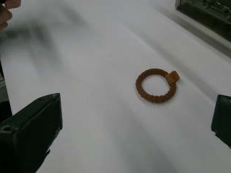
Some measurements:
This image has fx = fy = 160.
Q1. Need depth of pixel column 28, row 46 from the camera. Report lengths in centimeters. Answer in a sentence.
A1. In camera coordinates, pixel column 28, row 46 has a depth of 31.6 centimeters.

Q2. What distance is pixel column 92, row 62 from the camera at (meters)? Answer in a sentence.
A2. Seen from the camera, pixel column 92, row 62 lies at a depth of 0.258 meters.

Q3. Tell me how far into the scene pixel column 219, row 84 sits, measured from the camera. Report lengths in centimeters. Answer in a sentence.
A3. Along the camera's viewing axis, pixel column 219, row 84 is 19.4 centimeters out.

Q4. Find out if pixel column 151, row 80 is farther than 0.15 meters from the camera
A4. Yes.

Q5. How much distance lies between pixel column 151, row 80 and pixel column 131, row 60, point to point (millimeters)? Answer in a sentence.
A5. Pixel column 151, row 80 and pixel column 131, row 60 are 47 millimeters apart.

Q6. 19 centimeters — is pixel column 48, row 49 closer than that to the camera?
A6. No.

